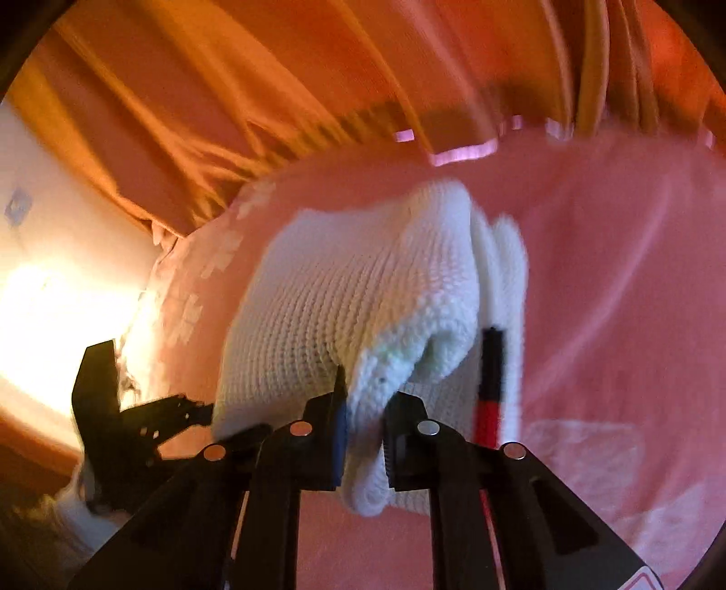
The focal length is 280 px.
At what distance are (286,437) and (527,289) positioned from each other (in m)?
0.238

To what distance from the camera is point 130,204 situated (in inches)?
17.15

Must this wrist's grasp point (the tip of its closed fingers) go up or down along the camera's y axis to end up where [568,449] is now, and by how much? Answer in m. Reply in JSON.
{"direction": "down", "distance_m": 0.080}

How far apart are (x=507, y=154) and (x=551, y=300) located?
21.7 centimetres

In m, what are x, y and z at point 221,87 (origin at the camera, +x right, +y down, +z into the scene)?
(-0.225, -0.350, 0.306)

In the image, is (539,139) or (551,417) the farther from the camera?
(539,139)

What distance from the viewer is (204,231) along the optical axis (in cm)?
63.8

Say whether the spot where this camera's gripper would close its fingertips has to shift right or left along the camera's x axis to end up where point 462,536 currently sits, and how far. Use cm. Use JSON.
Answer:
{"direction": "right", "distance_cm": 2.0}

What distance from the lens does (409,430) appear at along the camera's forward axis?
81 mm

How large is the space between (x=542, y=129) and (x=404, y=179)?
0.749 ft

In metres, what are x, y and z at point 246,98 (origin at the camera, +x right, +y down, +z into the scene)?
(-0.180, -0.323, 0.323)

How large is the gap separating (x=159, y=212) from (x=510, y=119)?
715 mm

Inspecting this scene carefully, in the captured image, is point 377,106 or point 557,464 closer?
point 557,464

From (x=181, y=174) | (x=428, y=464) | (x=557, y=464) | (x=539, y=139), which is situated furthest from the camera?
(x=181, y=174)

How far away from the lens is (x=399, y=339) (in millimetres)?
101

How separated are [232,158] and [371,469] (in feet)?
1.799

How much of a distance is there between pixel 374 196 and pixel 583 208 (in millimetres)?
287

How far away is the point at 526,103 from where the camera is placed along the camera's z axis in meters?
0.259

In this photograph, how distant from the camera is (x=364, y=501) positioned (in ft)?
0.343

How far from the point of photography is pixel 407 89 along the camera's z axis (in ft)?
0.817

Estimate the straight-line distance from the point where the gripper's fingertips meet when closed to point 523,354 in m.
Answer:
0.159

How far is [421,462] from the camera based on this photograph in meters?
0.070

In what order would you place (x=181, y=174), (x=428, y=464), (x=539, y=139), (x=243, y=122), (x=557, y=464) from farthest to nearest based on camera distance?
(x=181, y=174)
(x=243, y=122)
(x=539, y=139)
(x=557, y=464)
(x=428, y=464)

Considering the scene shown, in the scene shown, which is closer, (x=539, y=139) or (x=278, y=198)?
(x=539, y=139)

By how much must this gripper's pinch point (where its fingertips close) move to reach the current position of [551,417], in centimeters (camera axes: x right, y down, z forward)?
(15.4, 5.5, 4.8)

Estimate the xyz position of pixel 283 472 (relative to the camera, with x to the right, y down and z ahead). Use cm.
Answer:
(-2.0, 4.3, 6.2)

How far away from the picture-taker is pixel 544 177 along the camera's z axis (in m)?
0.256
